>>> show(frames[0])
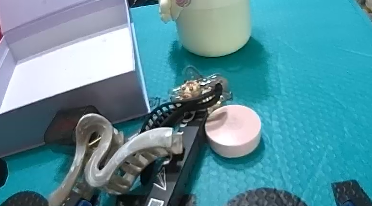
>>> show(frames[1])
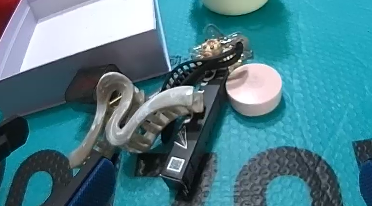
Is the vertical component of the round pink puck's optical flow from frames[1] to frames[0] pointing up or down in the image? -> Down.
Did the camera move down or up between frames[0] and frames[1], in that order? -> Down.
